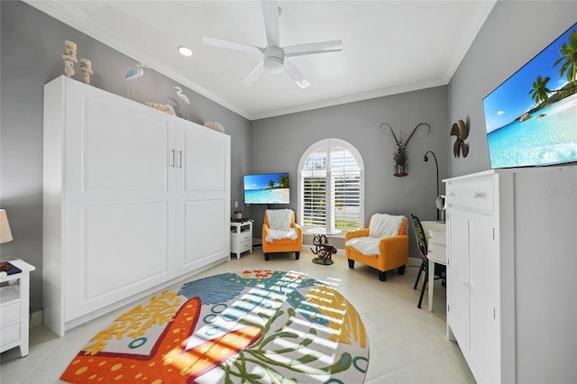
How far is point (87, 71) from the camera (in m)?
2.012
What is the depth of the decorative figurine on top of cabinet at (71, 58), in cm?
189.5
